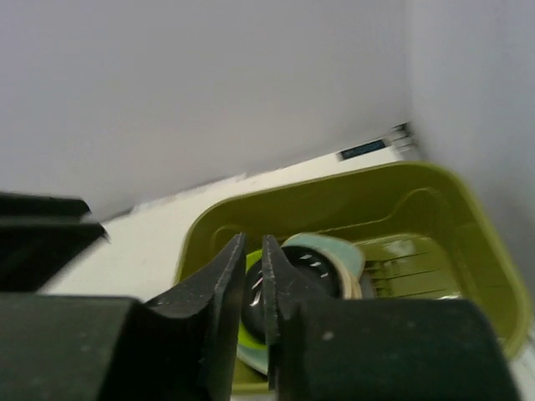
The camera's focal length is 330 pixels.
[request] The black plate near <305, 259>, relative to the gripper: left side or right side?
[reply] Right.
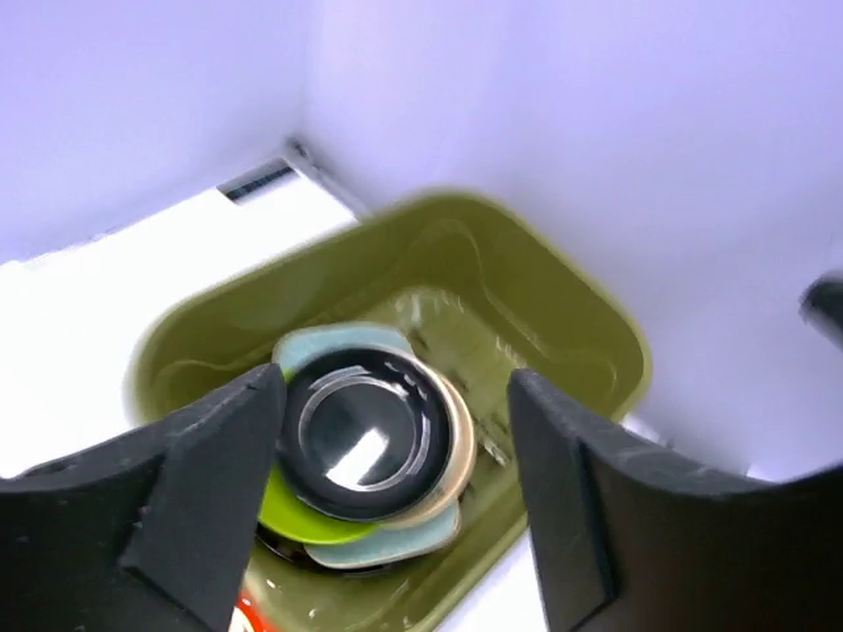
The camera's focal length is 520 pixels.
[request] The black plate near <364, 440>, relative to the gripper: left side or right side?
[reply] Left.
